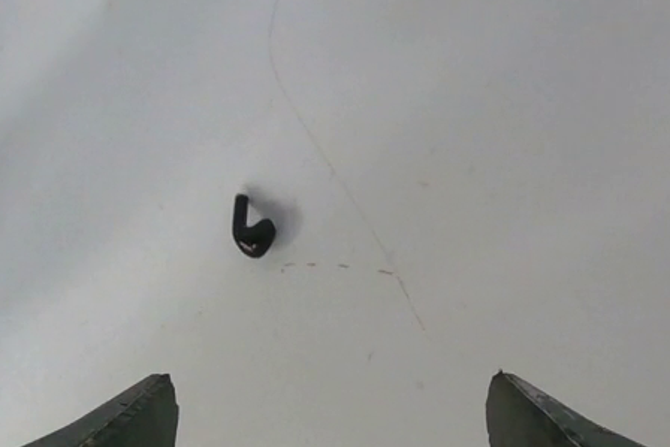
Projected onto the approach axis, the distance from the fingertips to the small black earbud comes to one hundred twenty-one millimetres.
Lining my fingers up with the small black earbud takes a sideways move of thirty-three millimetres left.
